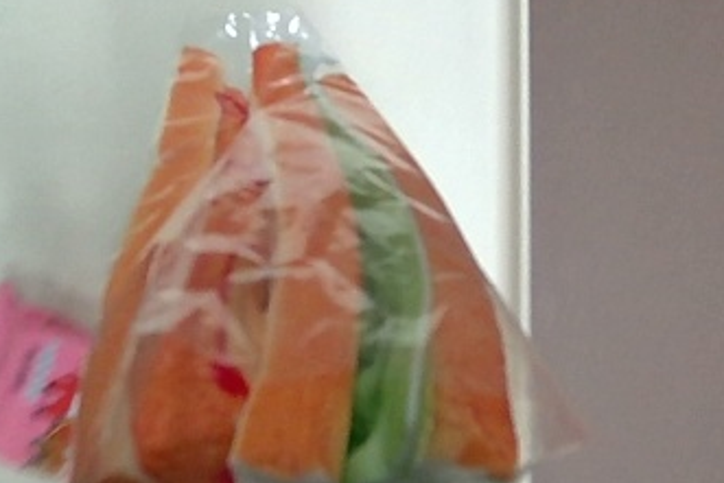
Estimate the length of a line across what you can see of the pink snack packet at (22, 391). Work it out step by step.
Physical size ≈ 5.3 cm
Edge pixels: (4, 462), (44, 307)
Size in pixels = sqrt((44 - 4)^2 + (462 - 307)^2) = 160 px
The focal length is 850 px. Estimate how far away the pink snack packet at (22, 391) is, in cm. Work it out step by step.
Distance from the camera = focal length * physical size / size in pixels = 850 * 5.3 / 160 = 28.2 cm
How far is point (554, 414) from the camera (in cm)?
32.5
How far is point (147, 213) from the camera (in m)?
0.128
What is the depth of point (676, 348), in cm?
33.8
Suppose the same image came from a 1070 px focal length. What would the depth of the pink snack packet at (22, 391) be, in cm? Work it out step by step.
Distance from the camera = focal length * physical size / size in pixels = 1070 * 5.3 / 160 = 35.4 cm
